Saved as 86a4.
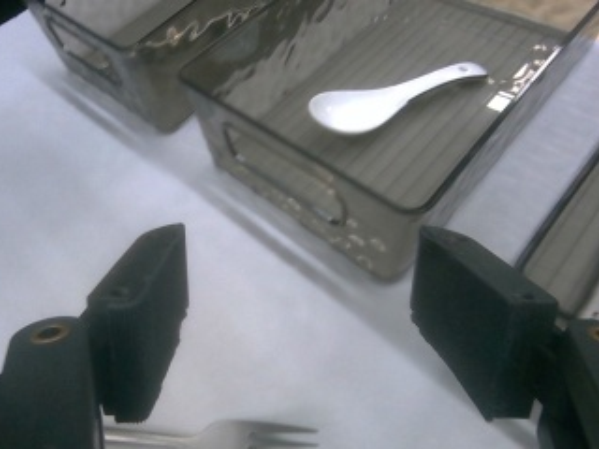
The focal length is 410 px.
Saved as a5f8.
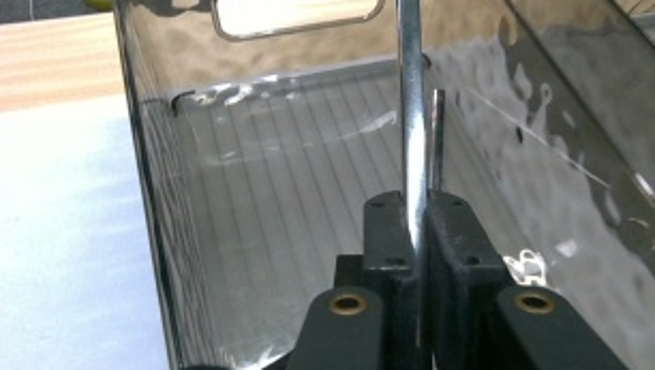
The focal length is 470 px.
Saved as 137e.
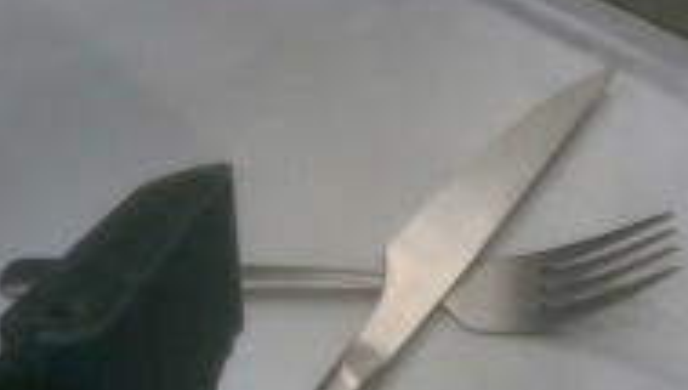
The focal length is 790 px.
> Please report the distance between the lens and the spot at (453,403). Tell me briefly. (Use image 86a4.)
Roughly 8 inches.
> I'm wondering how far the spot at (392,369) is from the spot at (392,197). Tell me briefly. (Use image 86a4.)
Looks like 4 inches.
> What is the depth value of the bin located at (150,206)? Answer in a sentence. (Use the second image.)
It's about 5 inches away.
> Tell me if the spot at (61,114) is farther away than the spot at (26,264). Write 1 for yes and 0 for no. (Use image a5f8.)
1
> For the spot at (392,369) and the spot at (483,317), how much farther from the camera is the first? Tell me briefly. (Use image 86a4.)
Estimated 5 inches.
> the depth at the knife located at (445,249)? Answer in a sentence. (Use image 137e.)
Its depth is about 9 inches.
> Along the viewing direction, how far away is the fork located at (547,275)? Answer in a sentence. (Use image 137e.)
The camera is 8 inches from the fork located at (547,275).
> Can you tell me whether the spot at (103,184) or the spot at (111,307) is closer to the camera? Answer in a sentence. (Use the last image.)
It looks like the spot at (111,307) is nearer.
